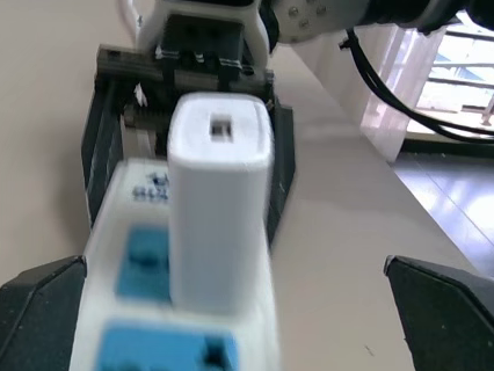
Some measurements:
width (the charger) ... 1 in
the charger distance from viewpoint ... 4 in
